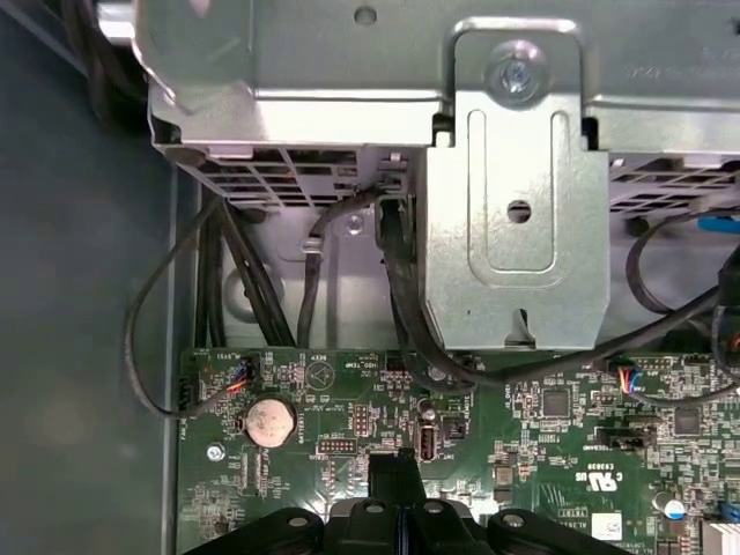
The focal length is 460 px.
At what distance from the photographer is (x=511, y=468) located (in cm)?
19.6

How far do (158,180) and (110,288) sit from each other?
5.3cm

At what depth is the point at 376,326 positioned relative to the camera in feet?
0.698

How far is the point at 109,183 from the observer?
146 mm

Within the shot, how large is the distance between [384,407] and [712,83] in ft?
0.512

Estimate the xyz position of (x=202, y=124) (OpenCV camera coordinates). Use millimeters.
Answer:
(-43, -41, 120)

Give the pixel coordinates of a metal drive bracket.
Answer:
[515, 195]

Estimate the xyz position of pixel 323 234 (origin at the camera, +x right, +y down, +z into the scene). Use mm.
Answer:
(-20, -22, 212)

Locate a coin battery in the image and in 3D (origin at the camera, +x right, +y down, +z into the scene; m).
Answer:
(268,422), at (-0.041, 0.058, 0.190)

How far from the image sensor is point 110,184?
147 millimetres

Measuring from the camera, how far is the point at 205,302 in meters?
0.213

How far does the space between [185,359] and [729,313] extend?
24.1cm

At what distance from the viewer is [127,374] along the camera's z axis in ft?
0.519

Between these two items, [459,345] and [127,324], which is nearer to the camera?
[459,345]

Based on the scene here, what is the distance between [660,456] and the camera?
19.8 cm

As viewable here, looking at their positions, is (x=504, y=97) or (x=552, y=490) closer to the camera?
(x=504, y=97)

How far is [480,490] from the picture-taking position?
0.196 meters

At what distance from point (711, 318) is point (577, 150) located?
130 millimetres

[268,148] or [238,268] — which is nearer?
[268,148]
